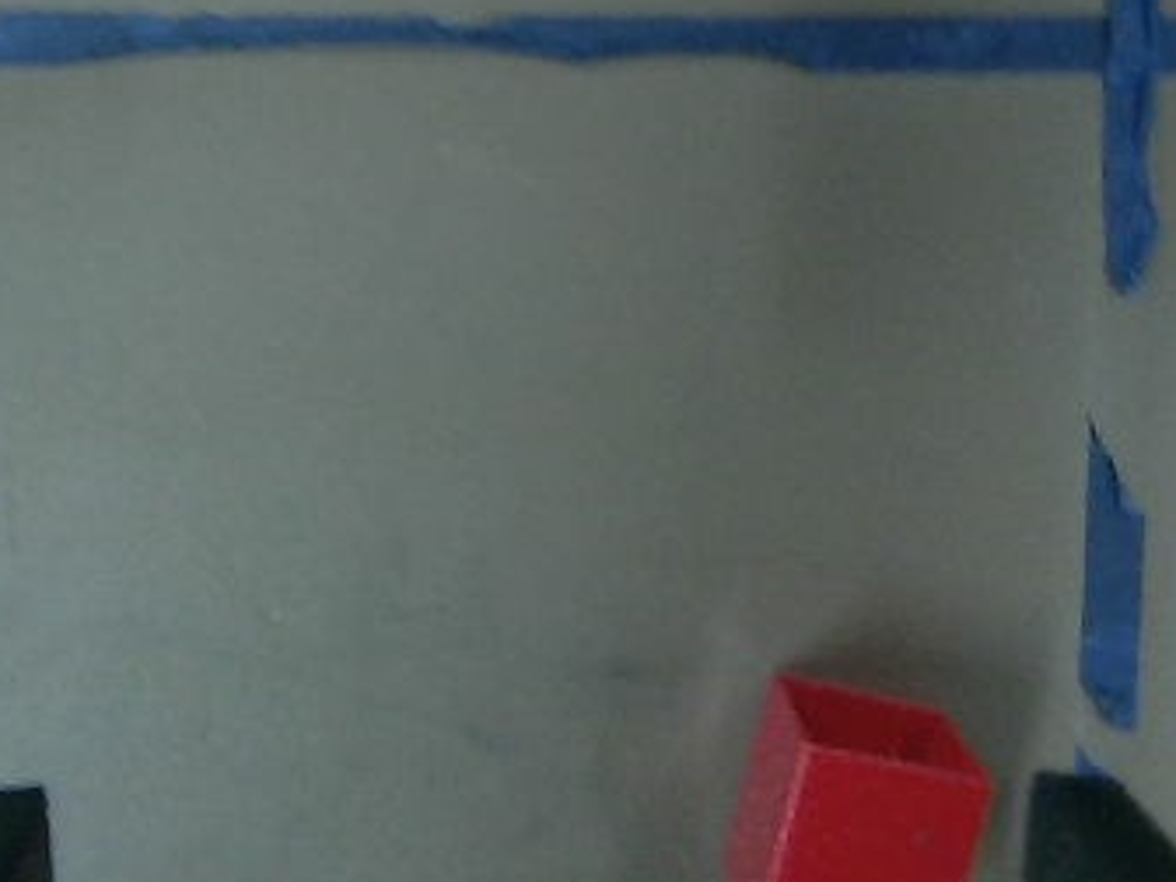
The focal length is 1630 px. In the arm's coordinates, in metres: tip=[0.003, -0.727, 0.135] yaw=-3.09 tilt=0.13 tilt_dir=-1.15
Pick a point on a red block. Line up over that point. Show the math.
Red block: at (866, 810)
Where the gripper would land: (516, 569)
Error right in the picture ≈ 0.053 m
Error up in the picture ≈ -0.032 m
Picture right, in the arm's axes = (cos(yaw), sin(yaw)) = (cos(-3.09), sin(-3.09)) = (-0.999, -0.052)
Picture up, in the arm's axes = (-sin(yaw), cos(yaw)) = (0.052, -0.999)
Move = error right * picture right + error up * picture up = 0.053 * (-0.999, -0.052) + (-0.032) * (0.052, -0.999) = (-0.055, 0.029) m
Goal = tip + move = (0.003, -0.727) + (-0.055, 0.029) = (-0.052, -0.698) m
Length of the move = sqrt((-0.055)^2 + 0.029^2) = 0.062 m
Lined up before moving (within 0.02 m)? 0.062 >= 0.02, so no
